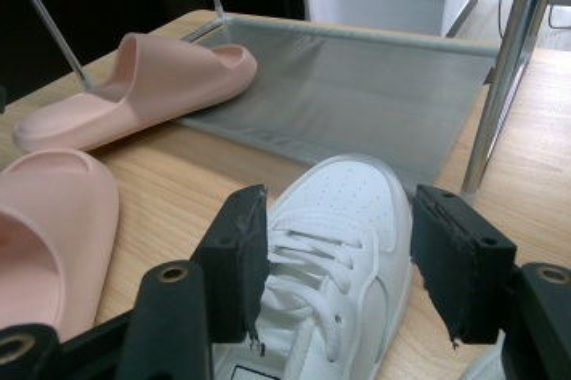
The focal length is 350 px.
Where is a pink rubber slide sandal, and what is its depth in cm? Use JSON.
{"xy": [175, 76], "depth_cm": 36.6}
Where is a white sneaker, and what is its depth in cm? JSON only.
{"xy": [337, 282], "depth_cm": 14.1}
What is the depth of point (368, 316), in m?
0.147
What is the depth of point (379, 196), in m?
0.206
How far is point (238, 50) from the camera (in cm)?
42.5
